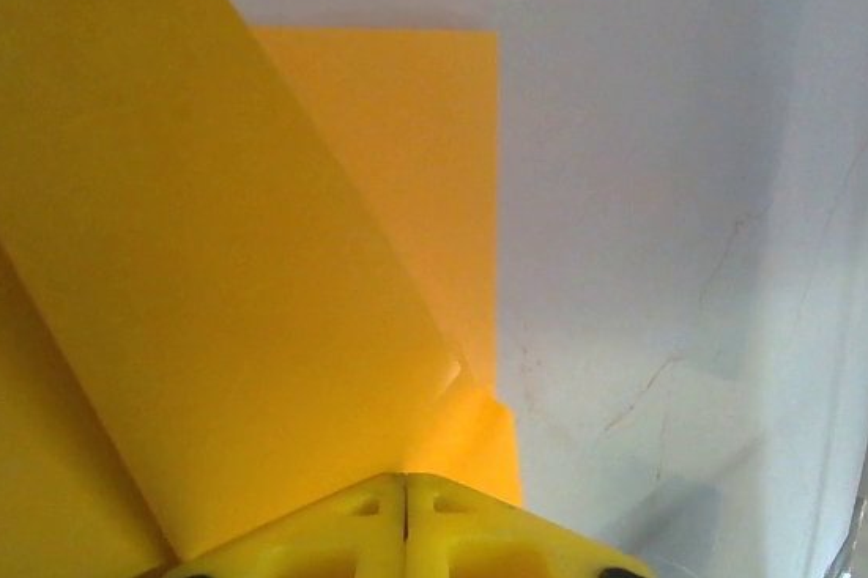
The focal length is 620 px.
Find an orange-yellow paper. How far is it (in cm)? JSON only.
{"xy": [246, 333], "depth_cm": 6.8}
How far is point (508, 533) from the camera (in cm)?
7.1
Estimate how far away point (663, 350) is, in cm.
15.7
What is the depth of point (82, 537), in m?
0.061
